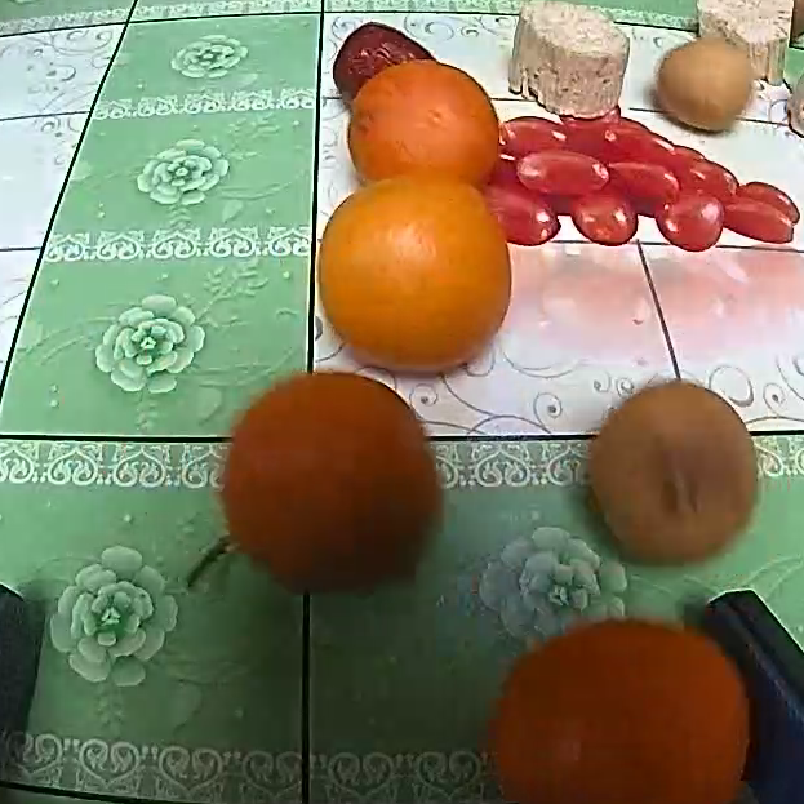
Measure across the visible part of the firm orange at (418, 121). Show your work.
Real size ≈ 3.0 cm
Opposite edges: (350, 119), (499, 124)
Size in the image = sqrt((499 - 350)^2 + (124 - 119)^2) = 149 px
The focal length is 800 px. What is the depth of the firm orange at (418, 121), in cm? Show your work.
Distance from the camera = focal length * real size / size in the image = 800 * 3.0 / 149 = 16.1 cm
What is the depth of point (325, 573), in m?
0.101
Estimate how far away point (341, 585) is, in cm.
10.4
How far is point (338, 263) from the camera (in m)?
0.125
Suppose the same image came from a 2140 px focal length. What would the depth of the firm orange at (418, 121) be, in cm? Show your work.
Distance from the camera = focal length * real size / size in the image = 2140 * 3.0 / 149 = 43.1 cm
